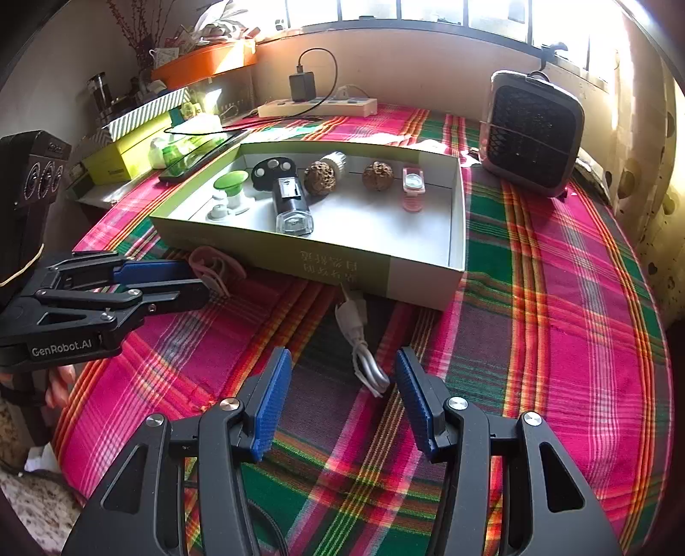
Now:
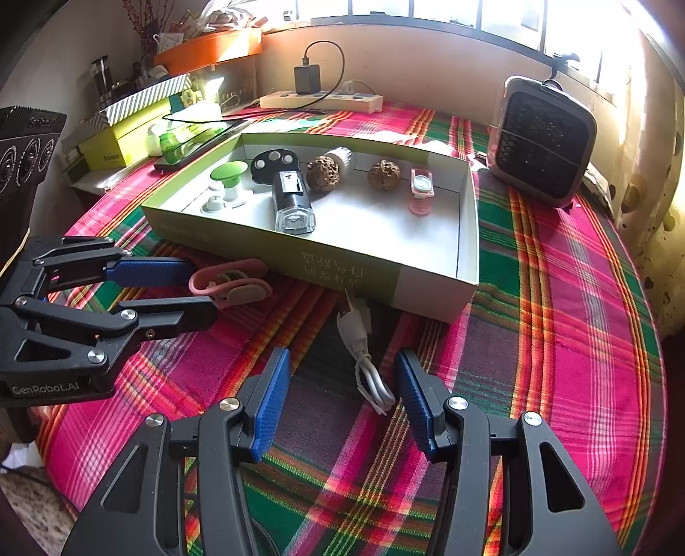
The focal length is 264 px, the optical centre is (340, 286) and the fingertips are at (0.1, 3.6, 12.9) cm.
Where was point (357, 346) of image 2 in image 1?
[353, 333]
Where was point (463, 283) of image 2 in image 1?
[453, 271]
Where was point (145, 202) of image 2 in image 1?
[152, 213]
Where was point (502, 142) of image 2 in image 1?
[492, 136]
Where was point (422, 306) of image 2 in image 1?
[415, 295]
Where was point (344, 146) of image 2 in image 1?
[338, 150]
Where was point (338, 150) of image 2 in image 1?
[333, 155]
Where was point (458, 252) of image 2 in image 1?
[450, 244]
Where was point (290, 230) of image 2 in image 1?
[290, 232]
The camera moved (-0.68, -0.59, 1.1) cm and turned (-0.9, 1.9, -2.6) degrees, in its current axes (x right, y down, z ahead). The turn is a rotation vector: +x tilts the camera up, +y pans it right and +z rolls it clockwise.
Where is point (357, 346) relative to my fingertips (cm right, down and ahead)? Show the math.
Same point in image 1: (353, 333)
Lens distortion: small
Without the rotation = (353, 333) rotated by (0.9, -1.9, 2.6) degrees = (342, 329)
Shift in y = 329 − 346 = -17 px
Pixels from centre = 329 − 286 = 43 px
Depth = (focal length × move down − pixels from centre × move ahead) ÷ shift = (264 × (-0.59) − 43 × 1.1) ÷ (-17) = (-155.76 − 47.3) ÷ (-17) = -203.06 ÷ (-17) = 11.9 cm
Right of the camera = (x − centre x) × depth ÷ focal length = (357 − 340) × 11.9 ÷ 264 = 0.8 cm
Down from the camera = (y − centre y) × depth ÷ focal length = (346 − 286) × 11.9 ÷ 264 = 2.7 cm
Offset = (right, down, depth) − fingertips = (0.8, 2.7, 11.9) − (0.1, 3.6, 12.9) = (0.7, -0.9, -1.0) cm
Between the fingers? maybe
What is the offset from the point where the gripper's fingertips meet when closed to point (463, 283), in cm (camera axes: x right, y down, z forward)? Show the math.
Same point in image 1: (453, 271)
Lens distortion: too large to triangulate
Depth ≈ 11.1 cm
Right of the camera ≈ 5.6 cm
Down from the camera ≈ -0.2 cm
Offset = (right, down, depth) − fingertips = (5.6, -0.2, 11.1) − (0.1, 3.6, 12.9) = (5.5, -3.8, -1.8) cm
Between the fingers? no
